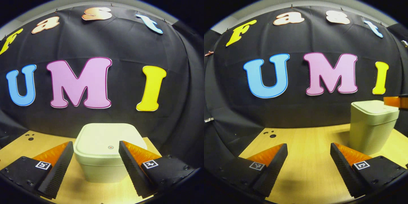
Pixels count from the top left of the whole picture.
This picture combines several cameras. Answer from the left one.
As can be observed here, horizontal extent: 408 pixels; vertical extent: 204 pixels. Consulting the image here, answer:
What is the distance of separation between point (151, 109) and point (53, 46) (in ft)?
2.354

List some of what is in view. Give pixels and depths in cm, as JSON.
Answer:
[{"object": "garbage bin", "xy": [109, 152], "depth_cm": 18.2}]

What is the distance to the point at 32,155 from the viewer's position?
1.193 ft

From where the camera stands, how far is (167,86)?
0.444 m

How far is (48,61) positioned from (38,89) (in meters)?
0.205

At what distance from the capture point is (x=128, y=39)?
1.181ft

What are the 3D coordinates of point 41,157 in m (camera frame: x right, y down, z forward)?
(-0.072, 0.076, 0.073)

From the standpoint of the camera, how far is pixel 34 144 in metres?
0.496

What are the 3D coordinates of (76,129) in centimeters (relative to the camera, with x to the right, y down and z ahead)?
(-17.2, 20.6, 57.3)

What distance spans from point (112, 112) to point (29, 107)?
1.838 feet

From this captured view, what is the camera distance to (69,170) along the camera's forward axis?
321 millimetres

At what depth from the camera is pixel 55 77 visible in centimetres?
42.9

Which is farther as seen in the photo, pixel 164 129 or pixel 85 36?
pixel 164 129

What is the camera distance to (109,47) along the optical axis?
0.382m

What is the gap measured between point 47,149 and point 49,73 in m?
0.565

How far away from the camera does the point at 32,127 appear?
1.983ft

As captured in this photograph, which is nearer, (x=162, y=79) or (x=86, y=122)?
(x=162, y=79)

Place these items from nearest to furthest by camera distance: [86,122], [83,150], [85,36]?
1. [83,150]
2. [85,36]
3. [86,122]
